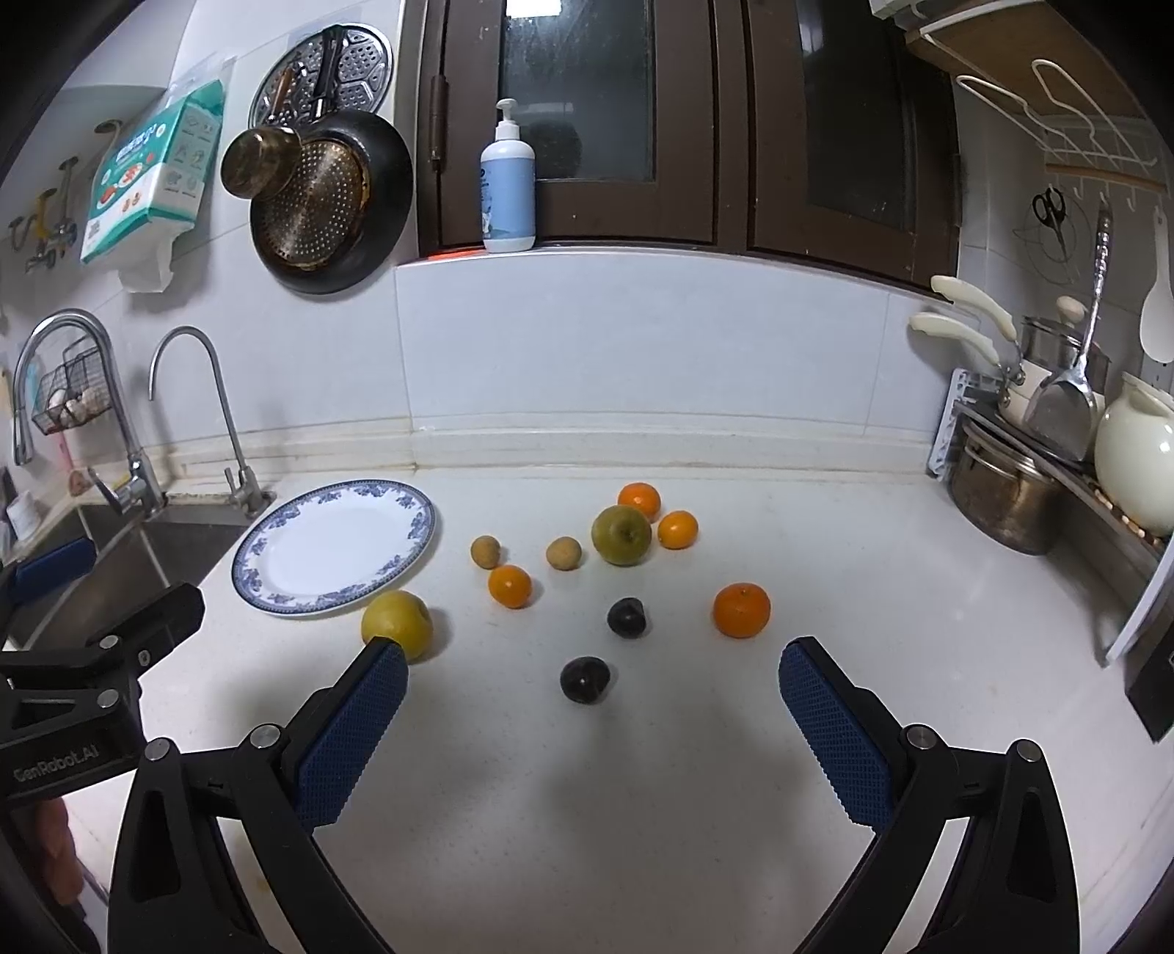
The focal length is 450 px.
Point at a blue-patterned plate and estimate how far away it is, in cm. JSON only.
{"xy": [328, 548], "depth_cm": 38.2}
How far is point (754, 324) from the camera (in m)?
0.458
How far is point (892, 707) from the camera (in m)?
0.236
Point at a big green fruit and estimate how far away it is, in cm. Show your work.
Pixel: (621, 531)
Endpoints: (598, 516), (644, 553)
Size in the image = √((644 − 598)² + (553 − 516)²) = 59 px
Real size ≈ 4.8 cm
Depth = focal length × real size / size in the image = 450 × 4.8 / 59 = 36.6 cm
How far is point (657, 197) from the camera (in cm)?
44.0
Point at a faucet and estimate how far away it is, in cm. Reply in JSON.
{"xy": [246, 494], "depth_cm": 44.2}
